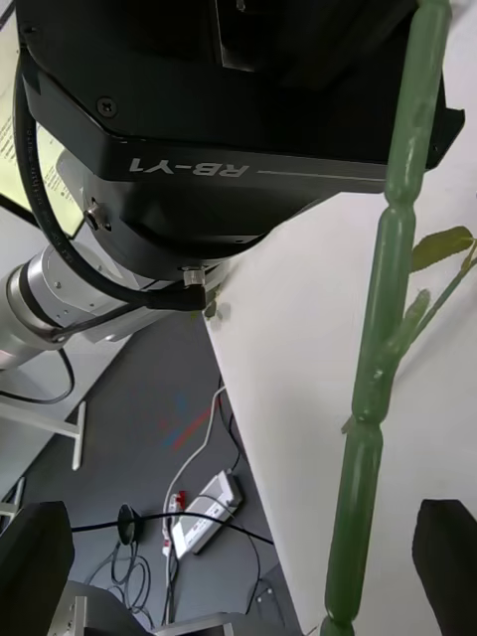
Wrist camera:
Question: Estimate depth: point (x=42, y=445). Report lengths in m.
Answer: Roughly 3.297 meters.

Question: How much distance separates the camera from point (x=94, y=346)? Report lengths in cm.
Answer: 288.6 centimeters or so.

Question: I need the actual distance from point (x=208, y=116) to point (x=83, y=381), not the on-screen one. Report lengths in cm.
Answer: About 319.6 centimeters, straight-line.

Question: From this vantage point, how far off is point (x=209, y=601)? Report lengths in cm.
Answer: Maybe 129.8 centimeters.

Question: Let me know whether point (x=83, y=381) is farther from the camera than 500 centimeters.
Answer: no

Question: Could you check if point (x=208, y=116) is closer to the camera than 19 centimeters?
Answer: yes

